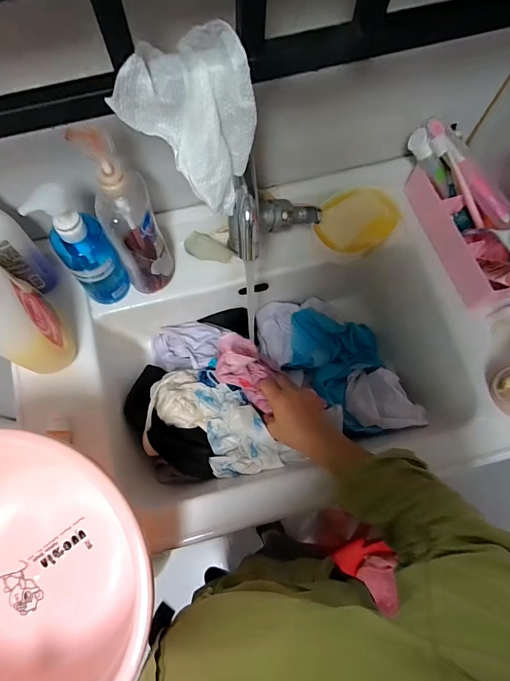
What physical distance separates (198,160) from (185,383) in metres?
0.309

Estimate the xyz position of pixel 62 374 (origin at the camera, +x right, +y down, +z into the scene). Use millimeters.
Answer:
(-292, 56, 525)

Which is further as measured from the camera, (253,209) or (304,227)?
(304,227)

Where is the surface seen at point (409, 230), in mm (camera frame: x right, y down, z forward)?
(249, -169, 628)

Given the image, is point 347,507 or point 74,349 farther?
point 74,349

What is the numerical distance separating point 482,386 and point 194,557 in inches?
42.78

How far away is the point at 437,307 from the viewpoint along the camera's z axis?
598 millimetres

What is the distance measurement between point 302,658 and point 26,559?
0.404 m

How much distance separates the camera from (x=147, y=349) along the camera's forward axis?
2.192ft

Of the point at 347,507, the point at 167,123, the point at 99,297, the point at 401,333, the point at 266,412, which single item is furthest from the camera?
the point at 401,333

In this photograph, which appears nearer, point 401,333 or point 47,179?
point 47,179

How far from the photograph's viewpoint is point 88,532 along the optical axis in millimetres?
430

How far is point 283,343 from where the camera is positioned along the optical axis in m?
0.642

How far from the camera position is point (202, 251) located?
0.610m

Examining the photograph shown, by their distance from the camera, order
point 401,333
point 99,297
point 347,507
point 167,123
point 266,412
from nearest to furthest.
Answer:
point 167,123 < point 347,507 < point 266,412 < point 99,297 < point 401,333

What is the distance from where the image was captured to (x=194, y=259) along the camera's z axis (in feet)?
2.038

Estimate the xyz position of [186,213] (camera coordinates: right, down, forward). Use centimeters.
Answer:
(-11.2, -19.4, 60.8)

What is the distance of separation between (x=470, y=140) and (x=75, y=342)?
0.704m

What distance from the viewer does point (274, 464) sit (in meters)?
0.504

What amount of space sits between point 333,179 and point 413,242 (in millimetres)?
168

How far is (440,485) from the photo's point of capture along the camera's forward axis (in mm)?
373

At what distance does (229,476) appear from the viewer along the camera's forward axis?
1.699 feet

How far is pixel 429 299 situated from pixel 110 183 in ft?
1.623
